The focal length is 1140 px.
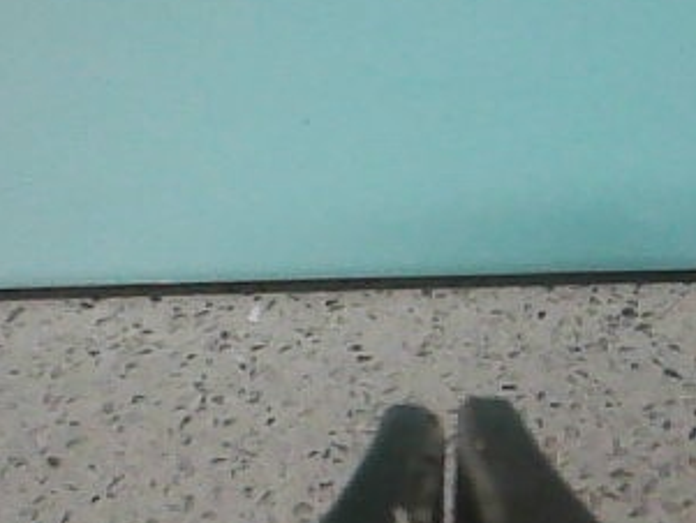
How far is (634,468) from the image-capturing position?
18.2cm

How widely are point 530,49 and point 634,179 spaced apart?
1.29 inches

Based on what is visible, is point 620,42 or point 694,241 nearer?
point 620,42

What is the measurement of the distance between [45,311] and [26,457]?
0.038m

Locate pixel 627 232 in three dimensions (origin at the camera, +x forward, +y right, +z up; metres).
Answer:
(0.205, 0.051, 0.005)

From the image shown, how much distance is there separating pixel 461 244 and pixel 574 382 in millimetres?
34

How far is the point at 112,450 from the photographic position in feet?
0.656

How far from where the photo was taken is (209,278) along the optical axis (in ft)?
0.741

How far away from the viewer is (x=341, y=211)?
209mm

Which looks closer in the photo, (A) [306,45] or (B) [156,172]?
(A) [306,45]

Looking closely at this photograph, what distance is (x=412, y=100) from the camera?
0.190m

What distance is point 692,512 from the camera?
6.85 inches

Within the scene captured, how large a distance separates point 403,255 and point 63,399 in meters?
0.067

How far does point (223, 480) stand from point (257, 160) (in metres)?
0.055

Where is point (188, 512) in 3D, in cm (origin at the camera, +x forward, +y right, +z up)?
(18.7, -2.5, -4.0)

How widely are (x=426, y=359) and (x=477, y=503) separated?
11.6cm

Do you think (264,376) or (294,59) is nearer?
(294,59)

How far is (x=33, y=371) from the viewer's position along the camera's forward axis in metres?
0.218

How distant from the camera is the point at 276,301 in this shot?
22.5 centimetres

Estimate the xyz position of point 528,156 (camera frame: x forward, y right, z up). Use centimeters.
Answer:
(19.5, 3.1, 1.8)

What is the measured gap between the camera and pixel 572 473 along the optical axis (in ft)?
0.600
